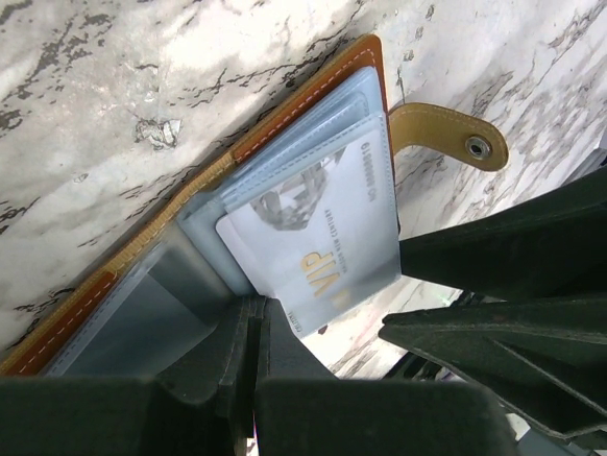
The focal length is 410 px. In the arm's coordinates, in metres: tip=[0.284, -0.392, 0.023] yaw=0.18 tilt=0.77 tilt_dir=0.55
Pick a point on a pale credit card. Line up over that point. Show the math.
Pale credit card: at (313, 242)
Spot straight below the gripper: (245, 296)
Gap right in the picture ≈ 0.017 m
Gap up in the picture ≈ 0.026 m
Picture right, in the arm's axes = (cos(yaw), sin(yaw)) = (cos(0.18), sin(0.18)) = (0.984, 0.179)
Picture up, in the arm's axes = (-sin(yaw), cos(yaw)) = (-0.179, 0.984)
Move = gap right × picture right + gap up × picture up = 0.017 × (0.984, 0.179) + 0.026 × (-0.179, 0.984) = (0.012, 0.029) m
Goal = tip + move = (0.284, -0.392) + (0.012, 0.029) = (0.296, -0.363) m
Length of the move = √(0.012² + 0.029²) = 0.031 m
Lined up before the move (within 0.02 m)? 0.031 ≥ 0.02, so no
